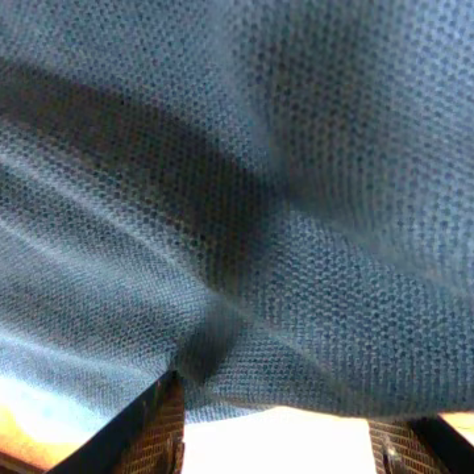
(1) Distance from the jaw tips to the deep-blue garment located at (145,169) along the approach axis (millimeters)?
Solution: 6 millimeters
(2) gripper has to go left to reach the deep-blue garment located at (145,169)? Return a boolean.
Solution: True
